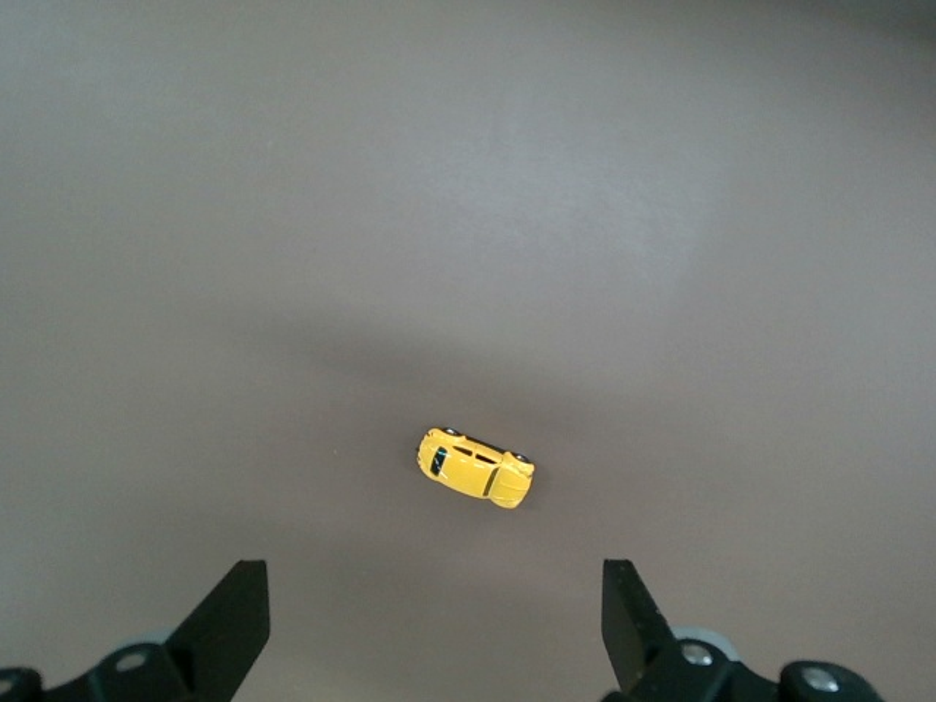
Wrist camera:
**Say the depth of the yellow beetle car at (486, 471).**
49.5 cm

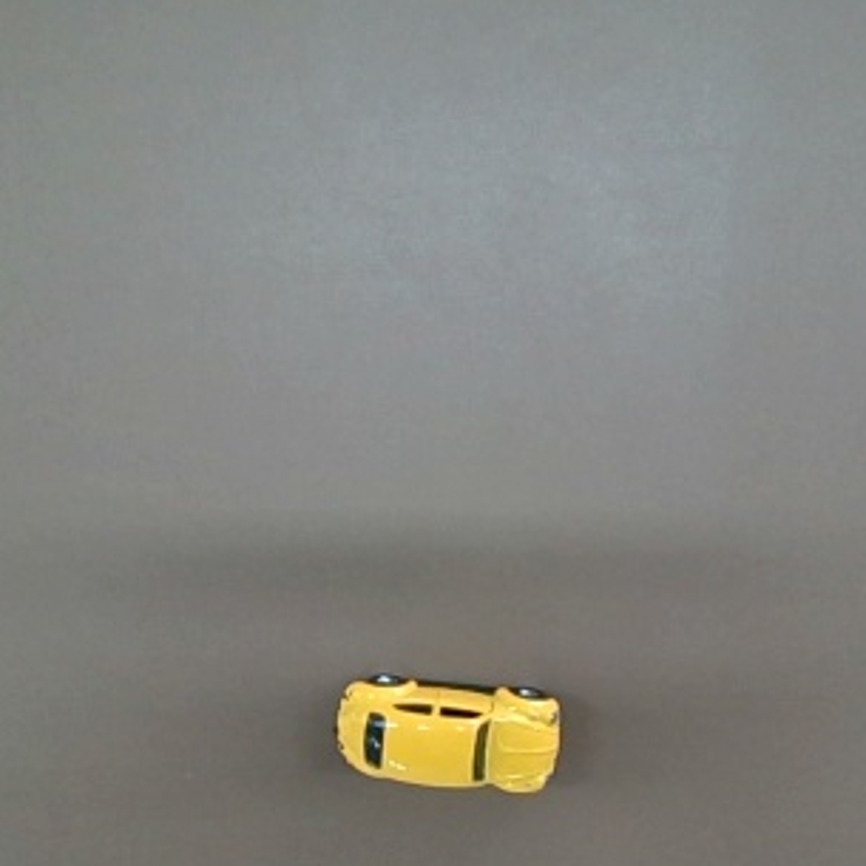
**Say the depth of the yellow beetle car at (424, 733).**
50.6 cm

